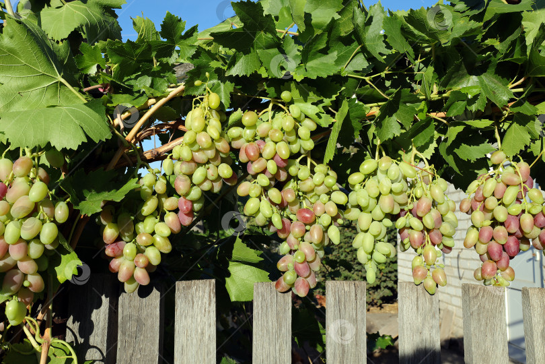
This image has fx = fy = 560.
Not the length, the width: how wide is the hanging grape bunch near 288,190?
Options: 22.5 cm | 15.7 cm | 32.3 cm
15.7 cm
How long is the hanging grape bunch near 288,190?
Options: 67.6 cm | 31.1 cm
31.1 cm
